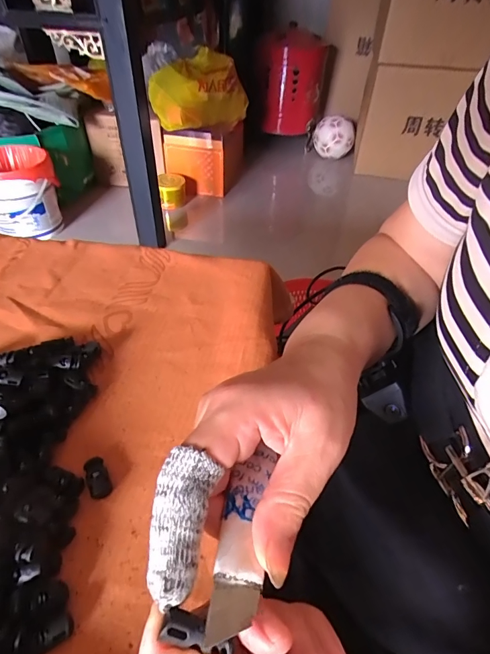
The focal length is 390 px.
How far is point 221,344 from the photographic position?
369mm

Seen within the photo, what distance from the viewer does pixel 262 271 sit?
17.80 inches

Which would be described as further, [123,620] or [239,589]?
[123,620]

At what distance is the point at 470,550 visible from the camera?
0.751 ft

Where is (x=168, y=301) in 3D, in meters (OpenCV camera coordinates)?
(-0.083, -0.027, 0.414)

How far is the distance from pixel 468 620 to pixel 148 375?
0.274 m

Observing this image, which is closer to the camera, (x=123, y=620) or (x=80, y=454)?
(x=123, y=620)

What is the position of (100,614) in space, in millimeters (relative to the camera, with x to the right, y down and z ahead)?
(-80, 159, 213)

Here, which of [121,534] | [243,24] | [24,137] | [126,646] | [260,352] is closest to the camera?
[126,646]

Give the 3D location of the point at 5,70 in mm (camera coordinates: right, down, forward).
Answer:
(-837, -898, 1346)

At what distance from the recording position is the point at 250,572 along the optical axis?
148 mm

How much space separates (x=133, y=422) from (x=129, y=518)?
0.248ft

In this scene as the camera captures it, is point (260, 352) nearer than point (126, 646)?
No

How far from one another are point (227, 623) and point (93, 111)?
1.696 m

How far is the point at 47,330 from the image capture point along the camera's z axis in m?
0.377

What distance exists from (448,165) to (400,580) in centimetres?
27.4

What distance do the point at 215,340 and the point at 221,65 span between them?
161.5cm

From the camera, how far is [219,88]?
61.25 inches

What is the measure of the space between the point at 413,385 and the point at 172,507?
0.213 meters

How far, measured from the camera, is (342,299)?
0.268 metres

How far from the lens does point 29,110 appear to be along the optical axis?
4.410 ft

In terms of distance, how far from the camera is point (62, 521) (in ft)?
0.788

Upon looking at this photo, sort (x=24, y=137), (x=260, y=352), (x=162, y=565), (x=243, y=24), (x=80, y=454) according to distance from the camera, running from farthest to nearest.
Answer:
(x=243, y=24) → (x=24, y=137) → (x=260, y=352) → (x=80, y=454) → (x=162, y=565)
